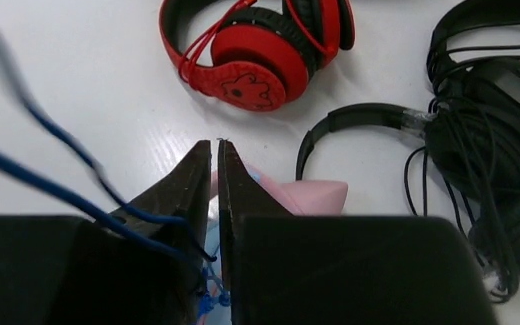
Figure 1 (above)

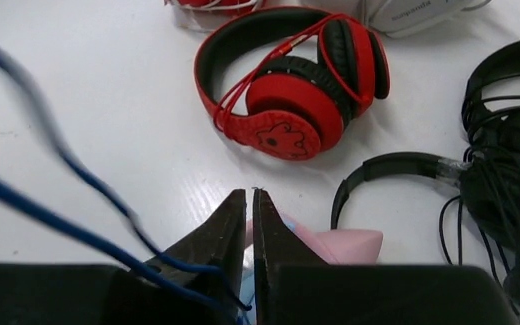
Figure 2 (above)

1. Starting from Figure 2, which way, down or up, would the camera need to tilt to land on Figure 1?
down
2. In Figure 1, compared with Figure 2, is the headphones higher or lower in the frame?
higher
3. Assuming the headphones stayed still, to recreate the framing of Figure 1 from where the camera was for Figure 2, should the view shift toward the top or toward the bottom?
toward the bottom
